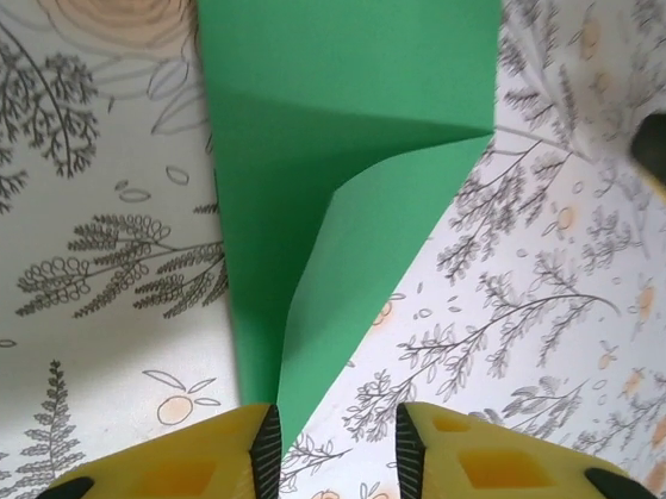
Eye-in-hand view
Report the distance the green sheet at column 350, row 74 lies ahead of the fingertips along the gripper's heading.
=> 61 mm
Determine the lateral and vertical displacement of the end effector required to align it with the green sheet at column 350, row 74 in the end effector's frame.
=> 4 mm to the right / 61 mm up
